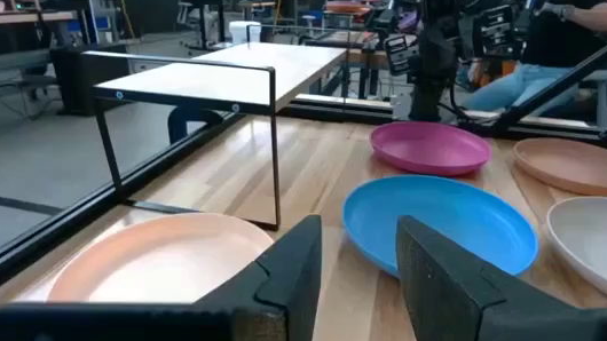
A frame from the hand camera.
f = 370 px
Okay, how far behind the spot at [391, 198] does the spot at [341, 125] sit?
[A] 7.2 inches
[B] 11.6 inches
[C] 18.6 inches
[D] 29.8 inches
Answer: B
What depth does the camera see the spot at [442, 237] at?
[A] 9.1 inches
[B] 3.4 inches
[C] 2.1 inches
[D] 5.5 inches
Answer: B
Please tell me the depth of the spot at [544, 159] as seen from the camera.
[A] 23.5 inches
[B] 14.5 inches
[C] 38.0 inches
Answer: A
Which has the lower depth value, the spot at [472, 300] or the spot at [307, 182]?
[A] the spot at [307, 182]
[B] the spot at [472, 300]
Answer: B
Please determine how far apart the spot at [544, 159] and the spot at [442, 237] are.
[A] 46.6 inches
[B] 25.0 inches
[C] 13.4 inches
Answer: B
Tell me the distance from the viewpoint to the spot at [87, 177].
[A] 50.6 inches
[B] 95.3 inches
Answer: B
